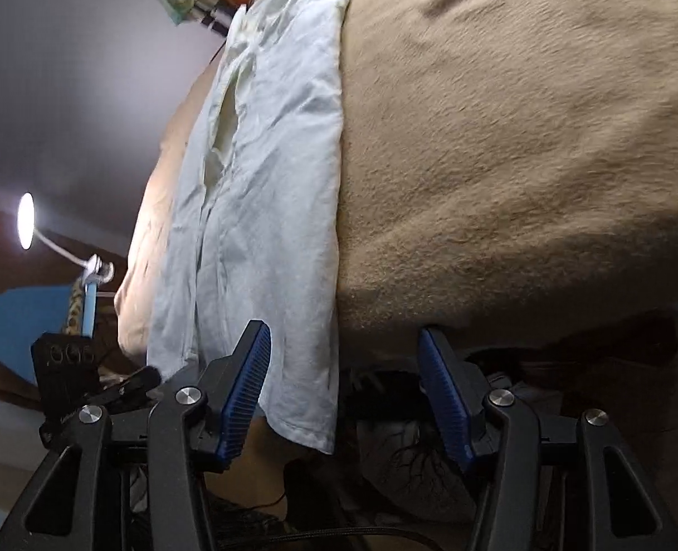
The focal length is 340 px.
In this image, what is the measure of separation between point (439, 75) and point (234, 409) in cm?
14.5

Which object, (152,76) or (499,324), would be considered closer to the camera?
(499,324)

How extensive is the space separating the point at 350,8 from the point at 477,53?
15.0cm

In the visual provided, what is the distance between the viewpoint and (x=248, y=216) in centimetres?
19.3

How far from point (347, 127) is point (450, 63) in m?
0.06

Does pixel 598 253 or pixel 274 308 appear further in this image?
pixel 274 308

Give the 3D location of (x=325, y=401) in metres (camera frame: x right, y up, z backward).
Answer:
(-0.005, -0.047, -0.122)

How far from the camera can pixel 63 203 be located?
1.25m

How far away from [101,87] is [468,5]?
97.5 cm

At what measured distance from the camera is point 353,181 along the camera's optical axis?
147 millimetres

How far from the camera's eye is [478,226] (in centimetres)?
10.2

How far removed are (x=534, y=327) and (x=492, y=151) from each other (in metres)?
0.06

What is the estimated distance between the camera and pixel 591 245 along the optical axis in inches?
2.98

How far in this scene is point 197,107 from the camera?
1.579ft

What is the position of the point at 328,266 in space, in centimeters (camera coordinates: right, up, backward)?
(-0.4, 0.3, -13.9)

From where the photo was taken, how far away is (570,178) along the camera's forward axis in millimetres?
81

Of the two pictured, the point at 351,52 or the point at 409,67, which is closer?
the point at 409,67

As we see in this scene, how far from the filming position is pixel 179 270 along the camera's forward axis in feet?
0.85

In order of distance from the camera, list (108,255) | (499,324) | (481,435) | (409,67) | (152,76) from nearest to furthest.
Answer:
(481,435)
(499,324)
(409,67)
(152,76)
(108,255)

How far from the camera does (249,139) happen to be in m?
0.23

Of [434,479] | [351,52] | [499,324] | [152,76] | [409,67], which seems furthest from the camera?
[152,76]

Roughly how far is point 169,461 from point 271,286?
113 mm

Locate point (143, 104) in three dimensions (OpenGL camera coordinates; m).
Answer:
(-0.547, 0.464, -0.759)
